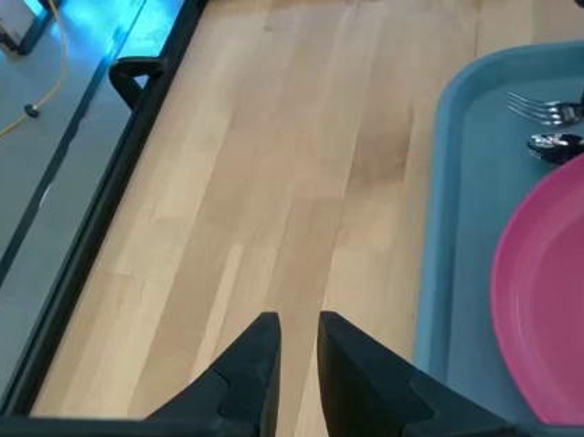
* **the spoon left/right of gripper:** right
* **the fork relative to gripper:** right 9 inches; up 2 inches; forward 11 inches
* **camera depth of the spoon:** 14 inches
